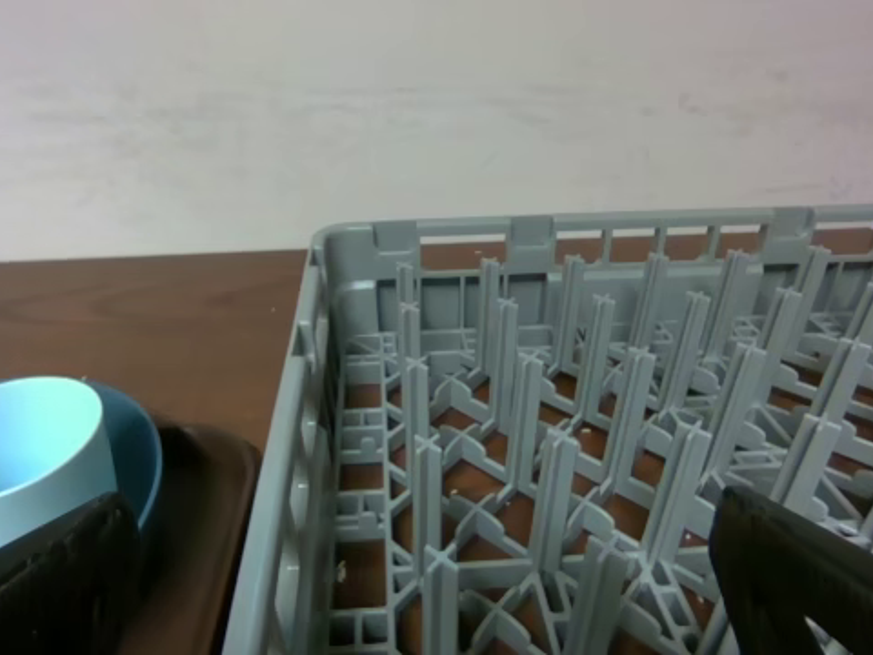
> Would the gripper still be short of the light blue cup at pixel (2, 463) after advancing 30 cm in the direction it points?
No
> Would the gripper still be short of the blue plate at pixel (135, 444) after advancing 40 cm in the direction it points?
No
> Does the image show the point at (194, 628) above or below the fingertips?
Below
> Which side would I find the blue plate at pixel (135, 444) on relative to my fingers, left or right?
Left
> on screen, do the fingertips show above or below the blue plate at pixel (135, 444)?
Below
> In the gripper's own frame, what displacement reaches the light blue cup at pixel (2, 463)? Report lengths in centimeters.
Left 18.9 cm, down 9.9 cm and forward 14.5 cm
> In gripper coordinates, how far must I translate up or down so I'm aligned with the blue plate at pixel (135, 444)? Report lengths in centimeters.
Down 11.0 cm
